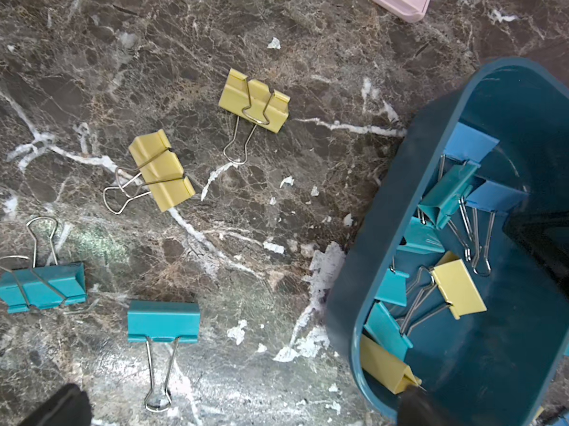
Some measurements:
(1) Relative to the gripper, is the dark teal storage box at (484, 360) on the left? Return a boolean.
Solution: false
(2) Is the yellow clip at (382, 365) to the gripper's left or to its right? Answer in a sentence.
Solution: The yellow clip at (382, 365) is positioned to the gripper's right.
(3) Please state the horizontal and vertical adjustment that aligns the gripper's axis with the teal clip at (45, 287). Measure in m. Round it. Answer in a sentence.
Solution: Aligning the claw with the teal clip at (45, 287) in gripper coordinates takes 0.13 metres left and 0.04 metres down.
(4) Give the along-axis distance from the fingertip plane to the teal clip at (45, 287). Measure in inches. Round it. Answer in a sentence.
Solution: Moving straight along its axis, the tool tip reaches the level of the teal clip at (45, 287) after 4 inches.
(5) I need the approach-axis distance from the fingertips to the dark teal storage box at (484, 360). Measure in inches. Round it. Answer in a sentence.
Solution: Depth-wise, along the approach, the dark teal storage box at (484, 360) lies in front of the fingers by 5 inches.
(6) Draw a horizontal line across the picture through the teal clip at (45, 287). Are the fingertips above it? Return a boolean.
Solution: False.
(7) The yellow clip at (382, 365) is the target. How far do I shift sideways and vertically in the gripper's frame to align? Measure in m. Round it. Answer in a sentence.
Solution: The alignment correction needed for the yellow clip at (382, 365) in the end effector's frame is 0.11 metres right and 0.11 metres down.
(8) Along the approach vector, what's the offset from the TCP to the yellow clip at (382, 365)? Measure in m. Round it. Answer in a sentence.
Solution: The fingertips would draw level with the yellow clip at (382, 365) after a forward move of 0.10 metres.
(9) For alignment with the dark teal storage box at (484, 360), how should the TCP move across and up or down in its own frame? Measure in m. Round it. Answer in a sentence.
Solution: To line the gripper up with the dark teal storage box at (484, 360) in its own frame, it should move 0.20 metres right and 0.12 metres down.
